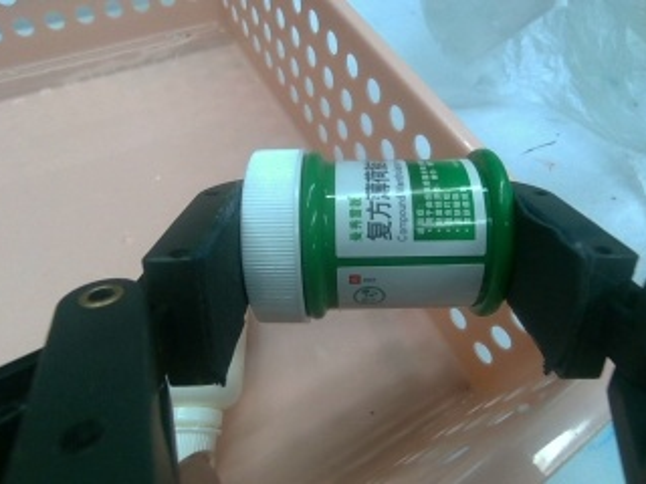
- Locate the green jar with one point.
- column 396, row 234
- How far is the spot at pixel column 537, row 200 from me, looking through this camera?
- 83 mm.
